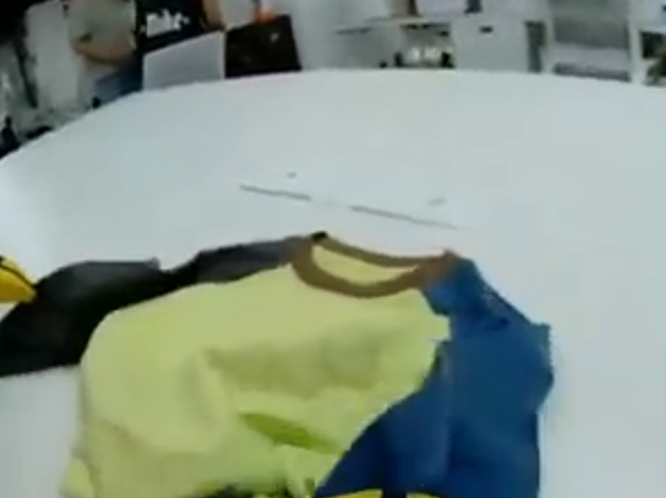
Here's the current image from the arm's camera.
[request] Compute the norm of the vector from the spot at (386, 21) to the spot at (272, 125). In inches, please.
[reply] 74.3 in
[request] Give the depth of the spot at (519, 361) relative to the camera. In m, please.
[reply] 0.226 m
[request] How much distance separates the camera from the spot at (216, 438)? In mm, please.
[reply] 203 mm
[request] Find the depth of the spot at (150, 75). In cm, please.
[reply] 187.8 cm
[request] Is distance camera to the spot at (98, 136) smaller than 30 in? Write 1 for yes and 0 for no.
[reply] 0
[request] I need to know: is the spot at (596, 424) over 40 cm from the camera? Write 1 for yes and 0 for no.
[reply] 0
